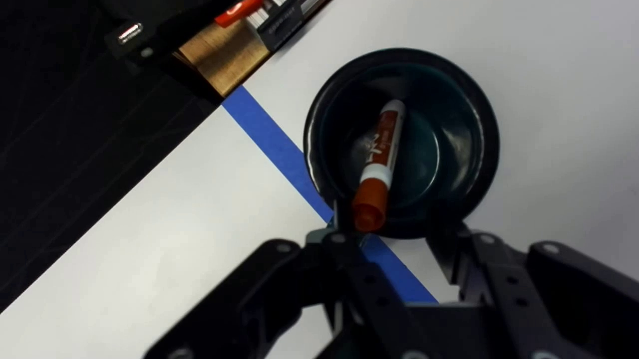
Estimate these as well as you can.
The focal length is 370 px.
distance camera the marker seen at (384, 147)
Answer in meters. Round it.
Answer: 0.22
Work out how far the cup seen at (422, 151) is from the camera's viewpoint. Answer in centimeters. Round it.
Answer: 26
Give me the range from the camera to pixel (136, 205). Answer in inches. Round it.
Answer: 12
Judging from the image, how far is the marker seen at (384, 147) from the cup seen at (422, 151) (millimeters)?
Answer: 58
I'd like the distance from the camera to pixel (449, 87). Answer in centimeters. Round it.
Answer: 21
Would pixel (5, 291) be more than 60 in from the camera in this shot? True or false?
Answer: false
